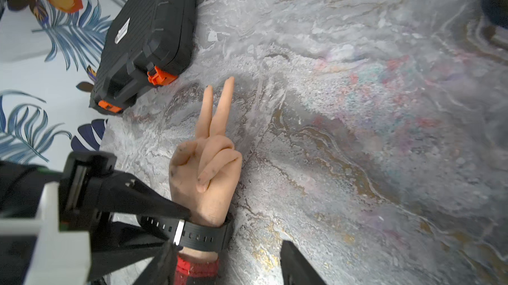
The arm's lateral step to align the jaws with the watch at pixel (201, 233) is 2.9 cm left.
The remaining forward travel before the fingers are even with the watch at pixel (201, 233) is 6.6 cm.
